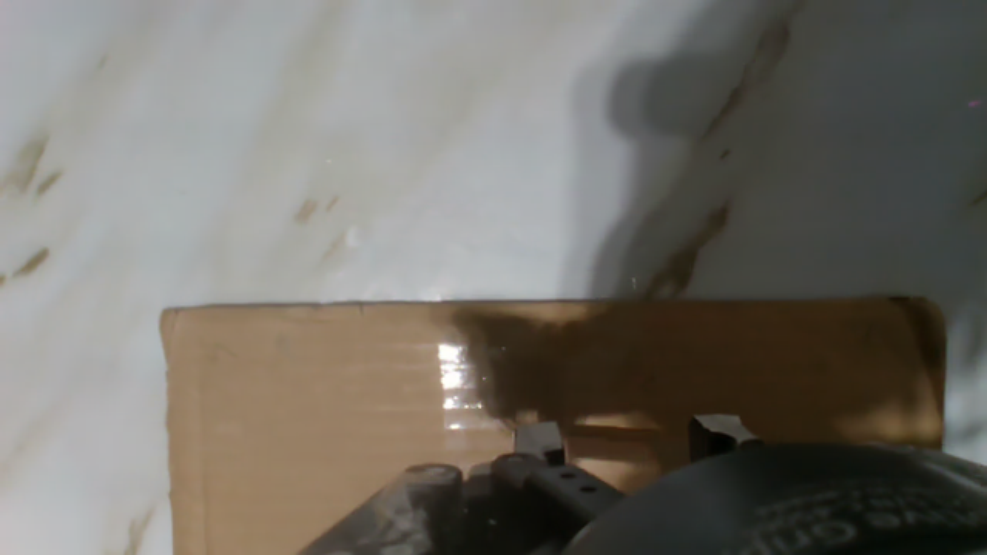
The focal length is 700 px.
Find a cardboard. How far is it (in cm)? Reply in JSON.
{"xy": [327, 395], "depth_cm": 26.6}
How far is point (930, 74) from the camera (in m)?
0.259
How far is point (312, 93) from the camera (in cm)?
26.3
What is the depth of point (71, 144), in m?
0.266
